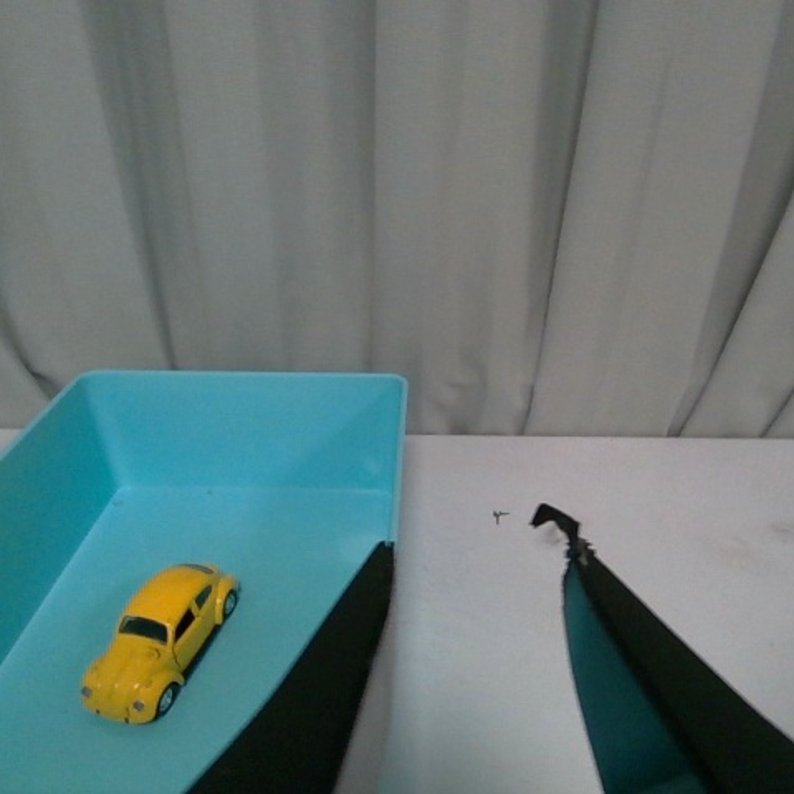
How far must I translate sideways so my jaws align with the turquoise plastic bin at [260, 475]?
Options: left 0.124 m | right 0.124 m
left 0.124 m
Teleop check — nudging the hand 0.5 m forward, would it still be short of the turquoise plastic bin at [260, 475]?
Options: Yes | No
No
